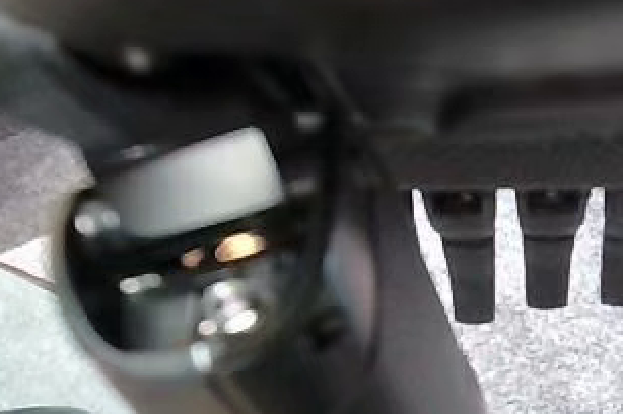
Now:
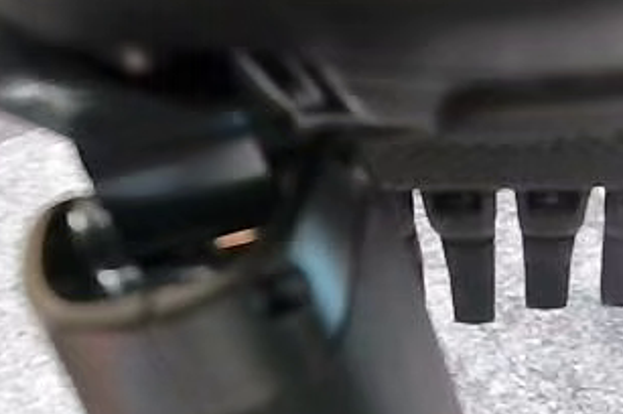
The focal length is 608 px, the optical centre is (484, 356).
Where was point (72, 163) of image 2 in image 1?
hidden
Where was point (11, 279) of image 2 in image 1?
hidden
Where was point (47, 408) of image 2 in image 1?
hidden
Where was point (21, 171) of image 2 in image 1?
hidden
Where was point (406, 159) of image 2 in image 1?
on the gripper
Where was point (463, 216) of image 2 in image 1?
on the gripper
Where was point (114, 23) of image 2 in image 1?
on the gripper
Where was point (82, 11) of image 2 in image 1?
on the gripper
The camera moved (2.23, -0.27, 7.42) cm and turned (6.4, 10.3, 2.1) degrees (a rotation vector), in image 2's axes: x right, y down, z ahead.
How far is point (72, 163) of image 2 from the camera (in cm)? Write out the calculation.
Match in image 1: hidden, so can't triangulate
Depth by eye ≈ 52.5 cm
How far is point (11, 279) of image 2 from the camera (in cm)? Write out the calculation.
Match in image 1: hidden, so can't triangulate
Depth by eye ≈ 49.6 cm
